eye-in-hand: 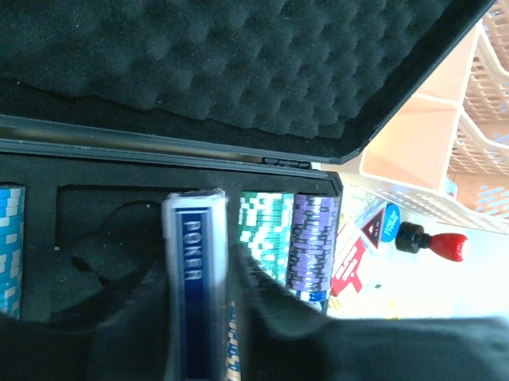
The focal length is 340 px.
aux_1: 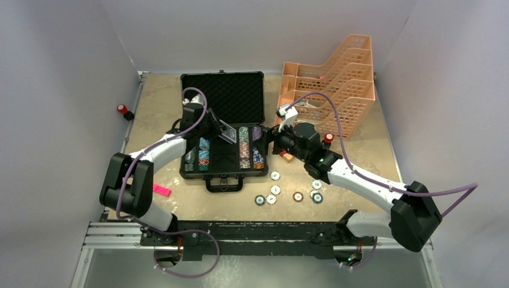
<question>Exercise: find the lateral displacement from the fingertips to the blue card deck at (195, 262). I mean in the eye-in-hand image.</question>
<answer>That's 1 millimetre to the left.</answer>
